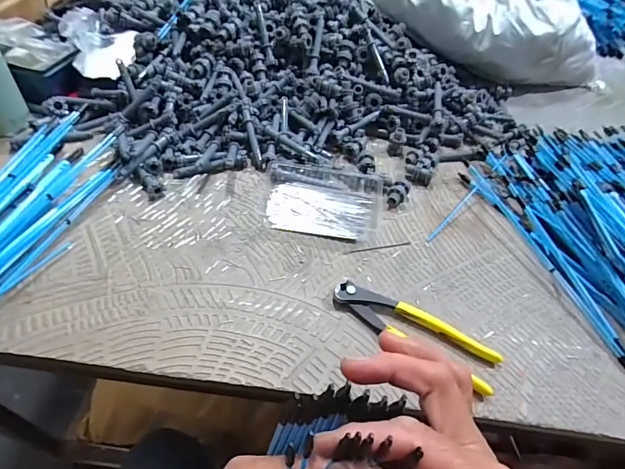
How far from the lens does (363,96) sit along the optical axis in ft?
1.957

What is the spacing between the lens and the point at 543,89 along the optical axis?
75.6cm

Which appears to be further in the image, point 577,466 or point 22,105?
point 577,466

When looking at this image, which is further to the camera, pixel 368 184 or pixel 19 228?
pixel 368 184

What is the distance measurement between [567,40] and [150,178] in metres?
0.705

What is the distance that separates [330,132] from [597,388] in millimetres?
426

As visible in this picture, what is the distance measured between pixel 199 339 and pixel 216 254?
10.1 centimetres

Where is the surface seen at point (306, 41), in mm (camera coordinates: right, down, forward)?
(-8, -292, 592)

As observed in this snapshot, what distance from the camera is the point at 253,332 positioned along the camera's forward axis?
0.375 metres

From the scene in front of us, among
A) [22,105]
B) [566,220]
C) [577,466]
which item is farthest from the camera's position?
[577,466]

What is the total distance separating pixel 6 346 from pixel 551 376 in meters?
0.498

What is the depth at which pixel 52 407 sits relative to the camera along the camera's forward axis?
0.931m

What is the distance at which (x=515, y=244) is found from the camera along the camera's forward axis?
1.573 feet

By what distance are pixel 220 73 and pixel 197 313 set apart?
0.369 metres

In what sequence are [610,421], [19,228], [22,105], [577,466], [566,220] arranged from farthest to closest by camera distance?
[577,466]
[22,105]
[566,220]
[19,228]
[610,421]

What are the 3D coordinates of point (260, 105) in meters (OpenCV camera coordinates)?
(-0.075, -0.185, 0.562)

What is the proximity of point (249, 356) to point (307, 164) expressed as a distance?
26.1 cm

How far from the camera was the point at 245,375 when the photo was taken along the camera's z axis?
0.348 m

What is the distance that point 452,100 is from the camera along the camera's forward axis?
625 mm

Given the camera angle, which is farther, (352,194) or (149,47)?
(149,47)

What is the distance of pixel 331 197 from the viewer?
50.9 cm

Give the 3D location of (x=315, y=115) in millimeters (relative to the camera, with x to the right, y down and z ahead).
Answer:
(4, -173, 571)

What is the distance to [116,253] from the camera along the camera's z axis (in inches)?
16.51
